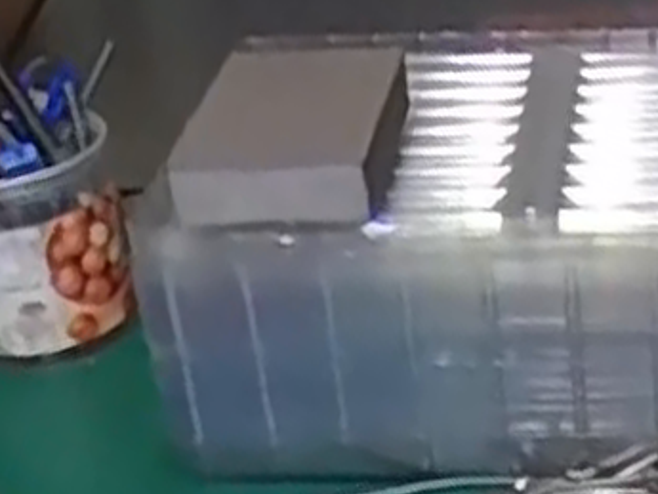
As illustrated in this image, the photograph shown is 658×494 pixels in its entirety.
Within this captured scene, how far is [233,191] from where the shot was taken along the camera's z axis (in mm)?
489

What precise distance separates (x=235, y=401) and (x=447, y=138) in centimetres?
12.4

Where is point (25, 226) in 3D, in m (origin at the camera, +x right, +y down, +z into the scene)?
(-0.121, -0.008, 0.601)

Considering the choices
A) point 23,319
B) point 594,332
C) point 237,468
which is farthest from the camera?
point 23,319

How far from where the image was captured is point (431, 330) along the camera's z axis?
0.50m

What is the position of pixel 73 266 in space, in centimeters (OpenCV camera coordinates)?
(-10.4, 0.8, 61.2)

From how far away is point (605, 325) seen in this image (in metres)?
0.48

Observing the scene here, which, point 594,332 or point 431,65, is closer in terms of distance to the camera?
point 594,332

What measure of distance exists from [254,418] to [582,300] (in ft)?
0.42

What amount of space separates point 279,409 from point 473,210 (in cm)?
10.1

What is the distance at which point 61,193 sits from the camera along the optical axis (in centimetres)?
60.2

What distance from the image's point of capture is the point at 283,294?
500 mm

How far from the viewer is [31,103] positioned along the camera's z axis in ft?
2.06

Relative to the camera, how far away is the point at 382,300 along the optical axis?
0.49 m

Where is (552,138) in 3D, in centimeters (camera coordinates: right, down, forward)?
(8.0, -3.9, 52.4)

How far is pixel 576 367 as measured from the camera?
0.49 m

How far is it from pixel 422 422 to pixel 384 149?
9.6 cm

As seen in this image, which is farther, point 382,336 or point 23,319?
point 23,319

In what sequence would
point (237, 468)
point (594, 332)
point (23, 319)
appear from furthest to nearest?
1. point (23, 319)
2. point (237, 468)
3. point (594, 332)

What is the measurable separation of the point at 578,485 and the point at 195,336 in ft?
0.47

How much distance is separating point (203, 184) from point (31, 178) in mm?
131

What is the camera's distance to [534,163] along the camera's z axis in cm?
50.7
